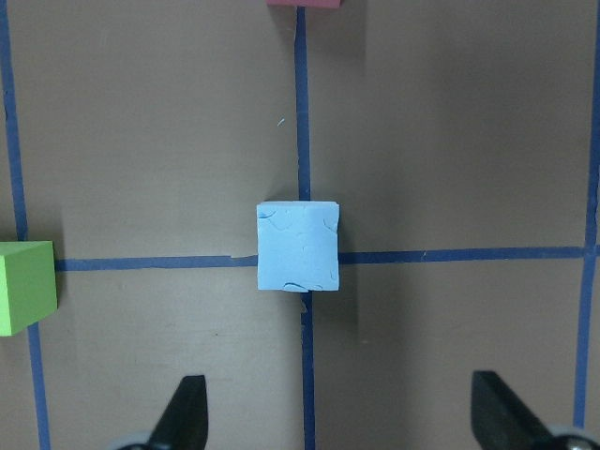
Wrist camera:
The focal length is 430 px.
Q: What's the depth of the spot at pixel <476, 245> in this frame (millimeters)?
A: 369
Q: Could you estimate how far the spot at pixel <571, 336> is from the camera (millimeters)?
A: 378
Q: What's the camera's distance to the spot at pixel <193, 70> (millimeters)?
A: 354
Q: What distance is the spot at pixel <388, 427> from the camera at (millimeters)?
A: 389
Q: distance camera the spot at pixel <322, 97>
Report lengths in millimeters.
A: 356
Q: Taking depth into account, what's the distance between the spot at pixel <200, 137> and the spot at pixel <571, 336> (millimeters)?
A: 362
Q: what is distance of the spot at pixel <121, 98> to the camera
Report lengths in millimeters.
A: 357
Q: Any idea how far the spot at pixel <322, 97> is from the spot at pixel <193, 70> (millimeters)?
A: 107
